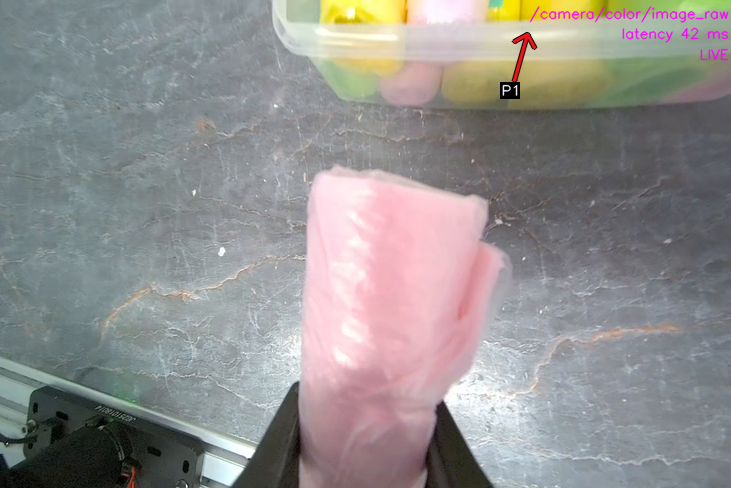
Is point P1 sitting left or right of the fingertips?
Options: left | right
right
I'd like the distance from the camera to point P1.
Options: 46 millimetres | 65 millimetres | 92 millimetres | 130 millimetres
130 millimetres
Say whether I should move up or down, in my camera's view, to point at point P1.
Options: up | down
up
